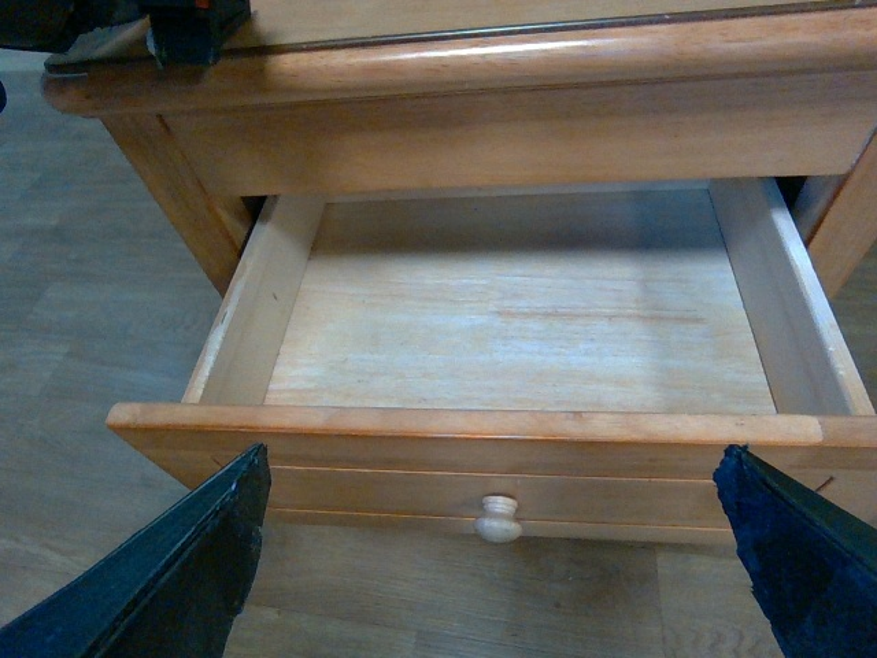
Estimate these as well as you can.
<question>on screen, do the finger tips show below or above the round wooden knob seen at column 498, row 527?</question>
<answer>Above.</answer>
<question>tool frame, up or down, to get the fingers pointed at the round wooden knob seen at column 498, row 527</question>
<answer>Down.</answer>
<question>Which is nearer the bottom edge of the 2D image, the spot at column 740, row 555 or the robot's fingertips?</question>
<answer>The spot at column 740, row 555.</answer>
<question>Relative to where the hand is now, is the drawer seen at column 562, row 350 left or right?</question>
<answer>Right.</answer>
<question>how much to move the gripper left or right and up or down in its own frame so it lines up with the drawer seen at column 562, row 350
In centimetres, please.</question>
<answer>Right by 7.7 cm; down by 12.8 cm.</answer>
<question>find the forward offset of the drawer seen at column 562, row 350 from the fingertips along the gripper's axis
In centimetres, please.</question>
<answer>About 24.7 cm.</answer>
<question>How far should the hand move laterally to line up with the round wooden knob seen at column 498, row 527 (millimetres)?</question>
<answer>Right by 21 mm.</answer>
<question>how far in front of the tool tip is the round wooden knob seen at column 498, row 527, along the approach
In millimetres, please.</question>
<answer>About 110 mm.</answer>
